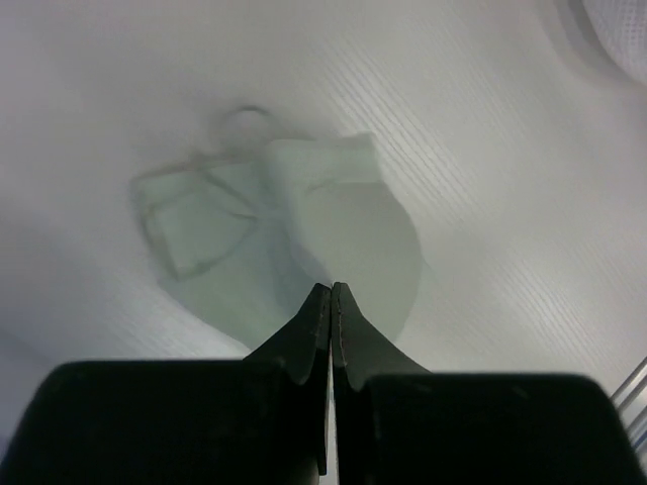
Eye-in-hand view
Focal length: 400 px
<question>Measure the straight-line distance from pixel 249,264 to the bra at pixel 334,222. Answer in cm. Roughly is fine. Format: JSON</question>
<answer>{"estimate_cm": 6}</answer>
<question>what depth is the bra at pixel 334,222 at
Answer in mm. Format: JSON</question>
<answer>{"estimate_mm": 244}</answer>
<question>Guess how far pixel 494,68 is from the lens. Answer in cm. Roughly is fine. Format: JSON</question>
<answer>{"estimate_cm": 27}</answer>
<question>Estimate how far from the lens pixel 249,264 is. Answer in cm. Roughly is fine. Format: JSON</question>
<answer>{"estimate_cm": 23}</answer>
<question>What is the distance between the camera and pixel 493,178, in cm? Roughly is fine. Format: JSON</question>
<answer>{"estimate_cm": 29}</answer>
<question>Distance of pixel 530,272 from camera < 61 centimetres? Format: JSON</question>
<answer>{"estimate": true}</answer>
